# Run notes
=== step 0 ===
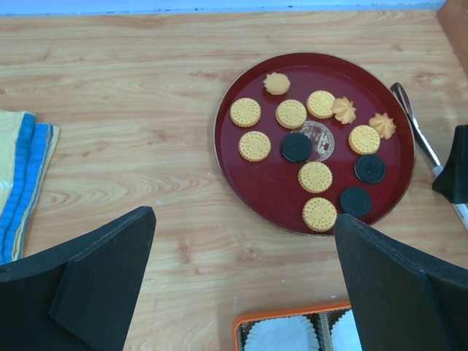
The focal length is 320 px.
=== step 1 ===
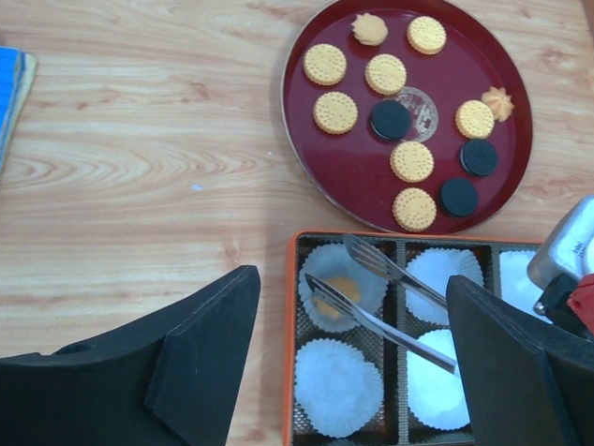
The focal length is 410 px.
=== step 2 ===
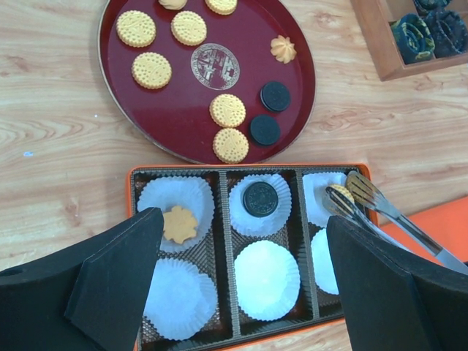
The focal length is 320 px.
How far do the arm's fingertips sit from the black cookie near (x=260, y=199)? Close to 10.4 in.
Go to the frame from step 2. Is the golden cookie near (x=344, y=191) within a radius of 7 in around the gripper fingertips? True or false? false
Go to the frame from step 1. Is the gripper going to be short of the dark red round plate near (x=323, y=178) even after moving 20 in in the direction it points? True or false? false
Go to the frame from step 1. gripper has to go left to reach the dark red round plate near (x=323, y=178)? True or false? true
